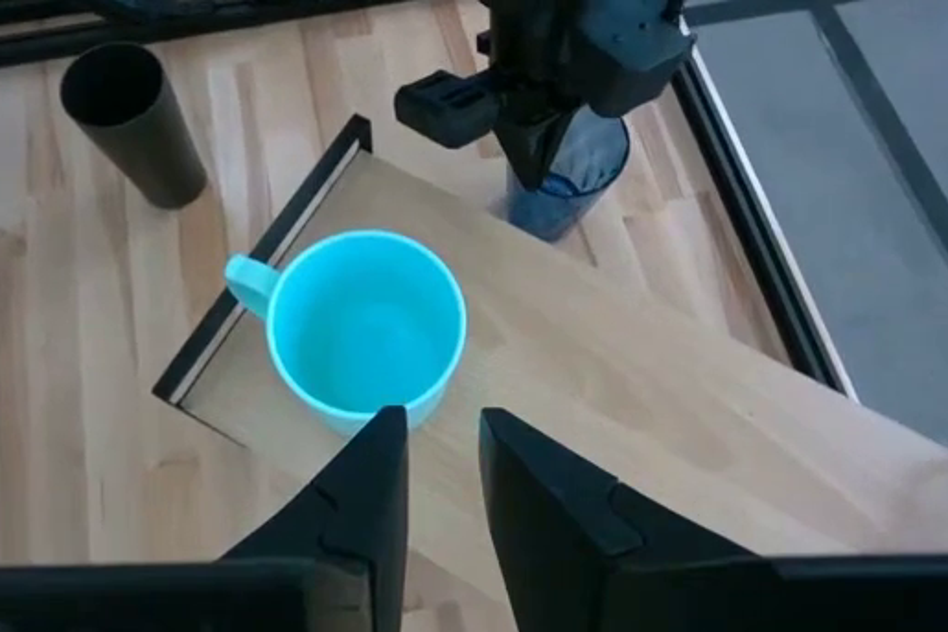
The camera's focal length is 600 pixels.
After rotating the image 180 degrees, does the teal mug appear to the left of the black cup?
yes

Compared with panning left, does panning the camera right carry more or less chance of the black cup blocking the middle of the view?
less

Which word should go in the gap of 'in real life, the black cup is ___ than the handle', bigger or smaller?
bigger

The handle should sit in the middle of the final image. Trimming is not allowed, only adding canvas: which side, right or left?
left

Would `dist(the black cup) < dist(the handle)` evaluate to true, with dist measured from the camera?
no

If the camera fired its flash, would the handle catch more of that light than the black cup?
yes

